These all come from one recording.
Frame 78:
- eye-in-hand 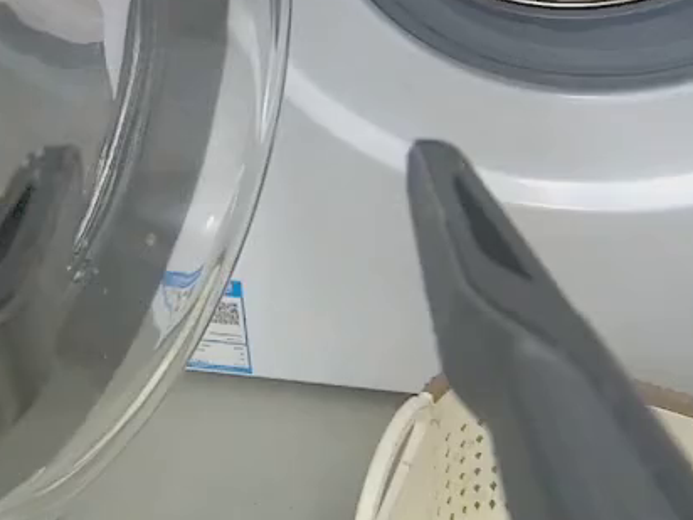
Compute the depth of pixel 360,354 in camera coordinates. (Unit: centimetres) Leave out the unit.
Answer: 68.1
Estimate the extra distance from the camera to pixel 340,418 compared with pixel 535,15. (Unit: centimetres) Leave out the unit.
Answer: 18.8
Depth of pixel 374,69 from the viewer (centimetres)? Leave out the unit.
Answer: 51.7
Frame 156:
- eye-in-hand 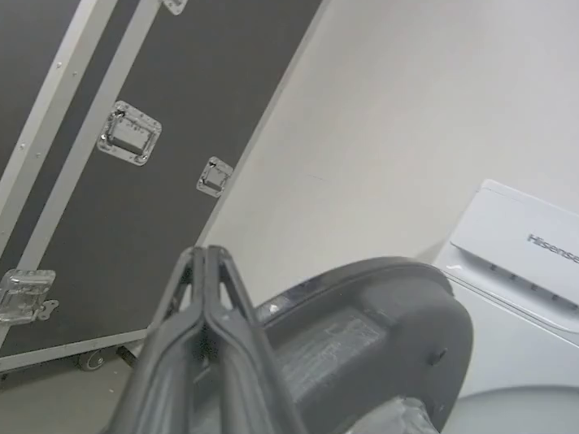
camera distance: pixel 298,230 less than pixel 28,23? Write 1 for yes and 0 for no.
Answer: 0
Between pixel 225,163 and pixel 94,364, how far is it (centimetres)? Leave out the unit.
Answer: 75.9
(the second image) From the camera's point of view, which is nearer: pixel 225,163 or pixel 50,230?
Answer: pixel 50,230
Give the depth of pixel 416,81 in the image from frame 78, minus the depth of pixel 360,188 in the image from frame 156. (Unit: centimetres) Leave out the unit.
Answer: -67.2
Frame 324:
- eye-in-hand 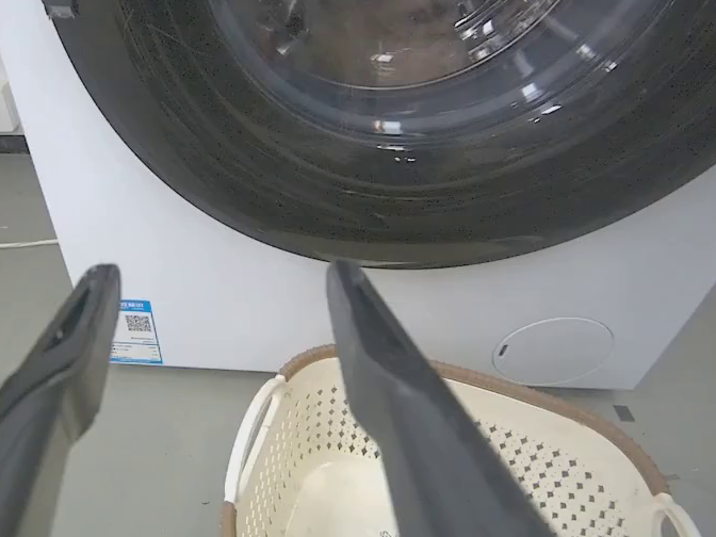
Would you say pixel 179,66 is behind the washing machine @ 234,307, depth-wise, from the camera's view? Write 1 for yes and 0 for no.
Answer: 0
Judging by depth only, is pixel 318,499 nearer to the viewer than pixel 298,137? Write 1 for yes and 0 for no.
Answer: 0
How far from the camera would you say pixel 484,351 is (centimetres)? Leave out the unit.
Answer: 59.9
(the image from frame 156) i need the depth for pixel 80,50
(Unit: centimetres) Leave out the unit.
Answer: 63.2
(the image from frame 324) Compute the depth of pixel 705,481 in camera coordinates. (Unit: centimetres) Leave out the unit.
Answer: 62.8
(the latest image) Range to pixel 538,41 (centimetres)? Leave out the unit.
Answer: 41.1
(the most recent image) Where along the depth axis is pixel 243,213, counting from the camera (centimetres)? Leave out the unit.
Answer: 41.0
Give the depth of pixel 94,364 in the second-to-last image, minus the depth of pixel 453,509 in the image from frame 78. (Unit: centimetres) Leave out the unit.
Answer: 52.8
